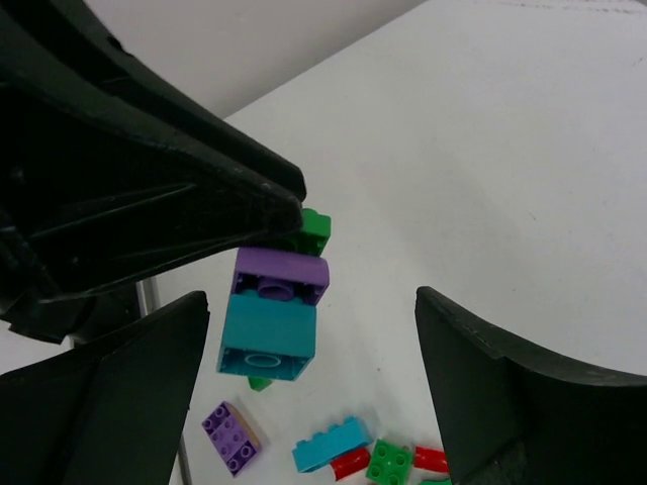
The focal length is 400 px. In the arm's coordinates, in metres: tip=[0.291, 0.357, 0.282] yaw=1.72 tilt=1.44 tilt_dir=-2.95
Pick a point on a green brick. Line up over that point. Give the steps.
Green brick: pixel (308, 241)
Going straight down, the gripper lands at: (311, 296)
Offset right in the image ≈ 0.004 m
Offset up in the image ≈ 0.017 m
Image right, in the arm's axes = (cos(yaw), sin(yaw)) = (cos(1.72), sin(1.72)) = (-0.149, 0.989)
Image up, in the arm's axes = (-sin(yaw), cos(yaw)) = (-0.989, -0.149)
Move = offset right · image right + offset up · image up = 0.004 · (-0.149, 0.989) + 0.017 · (-0.989, -0.149) = (-0.017, 0.001) m
Goal = tip + move = (0.291, 0.357) + (-0.017, 0.001) = (0.274, 0.358) m
Distance to move = √((-0.017)² + 0.001²) = 0.017 m
Lined up before the move (within 0.02 m)? 0.017 < 0.02, so yes
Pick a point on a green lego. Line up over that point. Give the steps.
Green lego: pixel (389, 467)
Going straight down, the gripper lands at: (311, 296)
Offset right in the image ≈ -0.015 m (measured parallel to the ground, though from here the point appears right of the landing spot)
Offset up in the image ≈ -0.045 m
Image right, in the arm's axes = (cos(yaw), sin(yaw)) = (cos(1.72), sin(1.72)) = (-0.149, 0.989)
Image up, in the arm's axes = (-sin(yaw), cos(yaw)) = (-0.989, -0.149)
Move = offset right · image right + offset up · image up = -0.015 · (-0.149, 0.989) + (-0.045) · (-0.989, -0.149) = (0.047, -0.008) m
Goal = tip + move = (0.291, 0.357) + (0.047, -0.008) = (0.338, 0.349) m
Distance to move = √(0.047² + (-0.008)²) = 0.048 m
Lined up before the move (within 0.02 m)? 0.048 ≥ 0.02, so no
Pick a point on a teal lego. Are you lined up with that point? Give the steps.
Teal lego: pixel (268, 343)
Going straight down, the gripper lands at: (311, 296)
Offset right in the image ≈ -0.010 m
Offset up in the image ≈ -0.020 m
Image right, in the arm's axes = (cos(yaw), sin(yaw)) = (cos(1.72), sin(1.72)) = (-0.149, 0.989)
Image up, in the arm's axes = (-sin(yaw), cos(yaw)) = (-0.989, -0.149)
Move = offset right · image right + offset up · image up = -0.010 · (-0.149, 0.989) + (-0.020) · (-0.989, -0.149) = (0.021, -0.007) m
Goal = tip + move = (0.291, 0.357) + (0.021, -0.007) = (0.312, 0.350) m
Distance to move = √(0.021² + (-0.007)²) = 0.022 m
Lined up (within 0.02 m)? 0.022 ≥ 0.02, so no
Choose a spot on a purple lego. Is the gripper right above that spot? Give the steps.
Purple lego: pixel (233, 437)
Going straight down, the gripper lands at: (311, 296)
Offset right in the image ≈ -0.160 m
Offset up in the image ≈ -0.016 m
Image right, in the arm's axes = (cos(yaw), sin(yaw)) = (cos(1.72), sin(1.72)) = (-0.149, 0.989)
Image up, in the arm's axes = (-sin(yaw), cos(yaw)) = (-0.989, -0.149)
Move = offset right · image right + offset up · image up = -0.160 · (-0.149, 0.989) + (-0.016) · (-0.989, -0.149) = (0.040, -0.156) m
Goal = tip + move = (0.291, 0.357) + (0.040, -0.156) = (0.331, 0.201) m
Distance to move = √(0.040² + (-0.156)²) = 0.161 m
Lined up (within 0.02 m)? 0.161 ≥ 0.02, so no
